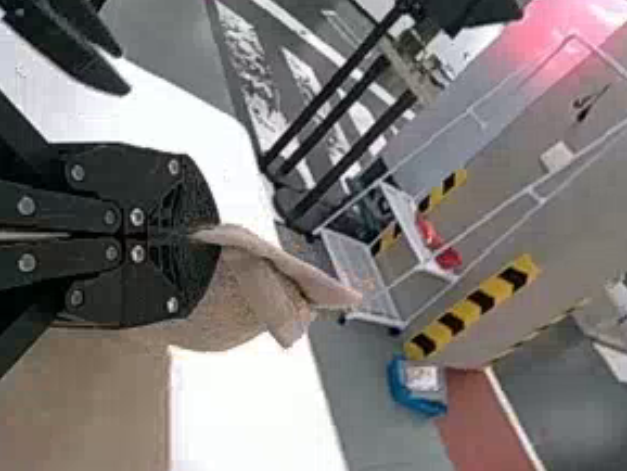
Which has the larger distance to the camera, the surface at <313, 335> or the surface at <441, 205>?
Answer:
The surface at <441, 205>
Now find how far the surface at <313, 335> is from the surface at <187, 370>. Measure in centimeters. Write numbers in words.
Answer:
One hundred fifty-seven centimetres
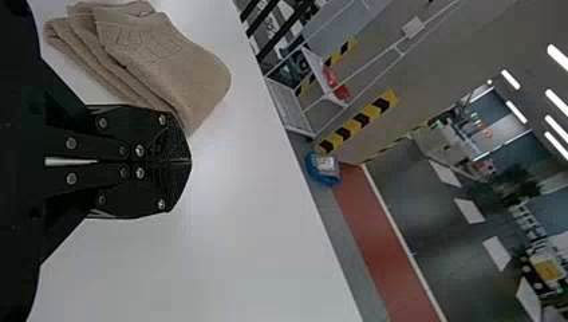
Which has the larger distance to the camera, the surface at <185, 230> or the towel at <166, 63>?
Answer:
The towel at <166, 63>
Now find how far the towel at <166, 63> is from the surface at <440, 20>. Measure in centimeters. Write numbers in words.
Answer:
Two hundred fourteen centimetres
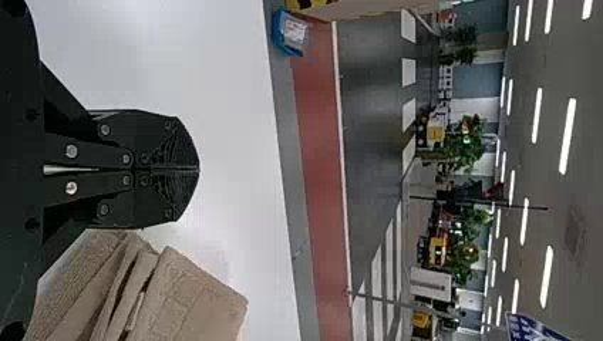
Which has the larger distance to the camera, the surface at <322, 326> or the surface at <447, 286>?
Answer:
The surface at <447, 286>
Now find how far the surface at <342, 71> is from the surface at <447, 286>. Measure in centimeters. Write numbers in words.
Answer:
Six hundred twelve centimetres
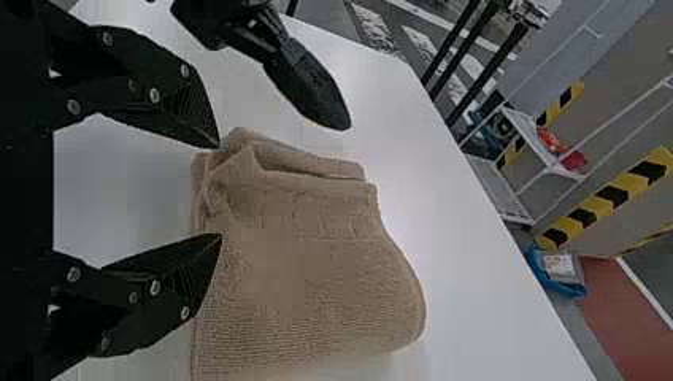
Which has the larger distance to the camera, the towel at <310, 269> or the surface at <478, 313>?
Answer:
The surface at <478, 313>
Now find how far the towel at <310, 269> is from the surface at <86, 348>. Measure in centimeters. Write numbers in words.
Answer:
Nineteen centimetres
